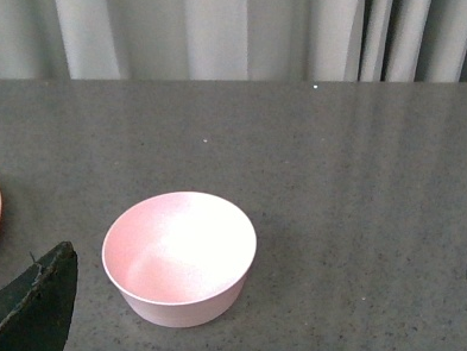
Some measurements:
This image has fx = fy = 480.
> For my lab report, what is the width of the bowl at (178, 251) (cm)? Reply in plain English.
11.8 cm wide.
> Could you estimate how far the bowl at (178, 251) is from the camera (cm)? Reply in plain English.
Maybe 42.3 cm.
